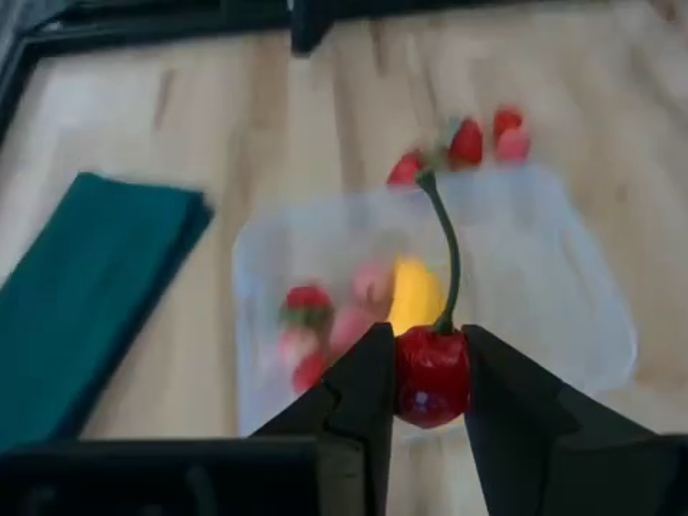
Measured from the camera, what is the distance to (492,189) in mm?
369

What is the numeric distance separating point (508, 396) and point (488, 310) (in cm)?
25.8

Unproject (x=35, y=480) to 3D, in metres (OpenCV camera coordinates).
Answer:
(-0.023, 0.017, 0.037)

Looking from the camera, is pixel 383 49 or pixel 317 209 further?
pixel 383 49

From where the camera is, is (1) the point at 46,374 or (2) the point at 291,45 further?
(2) the point at 291,45

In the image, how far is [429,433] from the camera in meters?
0.279

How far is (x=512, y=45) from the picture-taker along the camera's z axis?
0.461 meters

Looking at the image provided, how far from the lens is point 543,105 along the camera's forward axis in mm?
412

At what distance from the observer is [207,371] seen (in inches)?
12.46

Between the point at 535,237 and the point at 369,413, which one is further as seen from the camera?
the point at 535,237

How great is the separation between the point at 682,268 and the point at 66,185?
1.638 ft

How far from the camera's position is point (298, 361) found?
287mm

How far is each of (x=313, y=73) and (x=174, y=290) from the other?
0.834 feet

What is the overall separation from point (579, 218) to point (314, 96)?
0.264m

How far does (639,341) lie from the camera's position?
0.959ft

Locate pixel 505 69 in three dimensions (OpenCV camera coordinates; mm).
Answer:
(158, -184, 442)

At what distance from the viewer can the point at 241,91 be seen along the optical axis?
461 millimetres

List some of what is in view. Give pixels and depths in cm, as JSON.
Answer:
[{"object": "cherry", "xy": [433, 376], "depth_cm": 9.0}, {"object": "tupperware", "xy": [572, 294], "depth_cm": 31.5}]
